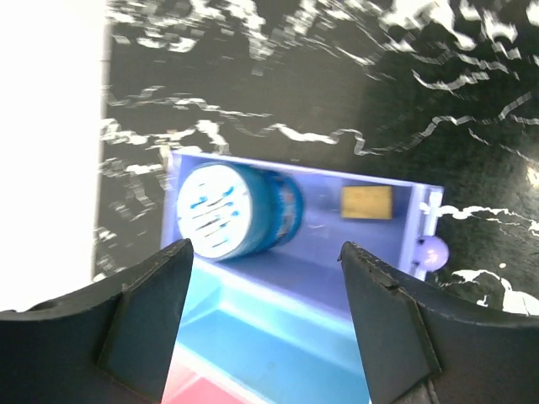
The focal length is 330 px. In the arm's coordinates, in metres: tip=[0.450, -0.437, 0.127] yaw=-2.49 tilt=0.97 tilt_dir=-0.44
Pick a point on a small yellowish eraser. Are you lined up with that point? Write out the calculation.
Small yellowish eraser: at (362, 202)
Where the gripper would land if lowered vertically: (348, 227)
Offset right in the image ~ 0.013 m
Offset up in the image ~ 0.018 m
Image right, in the arm's axes = (cos(yaw), sin(yaw)) = (cos(-2.49), sin(-2.49)) = (-0.795, -0.606)
Image up, in the arm's axes = (-sin(yaw), cos(yaw)) = (0.606, -0.795)
Move = offset right * image right + offset up * image up = 0.013 * (-0.795, -0.606) + 0.018 * (0.606, -0.795) = (0.001, -0.022) m
New position = tip + move = (0.450, -0.437) + (0.001, -0.022) = (0.451, -0.459) m
Distance to move = sqrt(0.001**2 + (-0.022)**2) = 0.022 m
Lined up (within 0.02 m)? 0.022 >= 0.02, so no
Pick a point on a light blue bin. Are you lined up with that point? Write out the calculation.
Light blue bin: at (266, 319)
Where the gripper would land if lowered vertically: (348, 227)
Offset right in the image ~ -0.073 m
Offset up in the image ~ -0.087 m
Image right, in the arm's axes = (cos(yaw), sin(yaw)) = (cos(-2.49), sin(-2.49)) = (-0.795, -0.606)
Image up, in the arm's axes = (-sin(yaw), cos(yaw)) = (0.606, -0.795)
Move = offset right * image right + offset up * image up = -0.073 * (-0.795, -0.606) + (-0.087) * (0.606, -0.795) = (0.005, 0.113) m
New position = tip + move = (0.450, -0.437) + (0.005, 0.113) = (0.455, -0.324) m
Distance to move = sqrt(0.005**2 + 0.113**2) = 0.113 m
Lined up (within 0.02 m)? 0.113 >= 0.02, so no
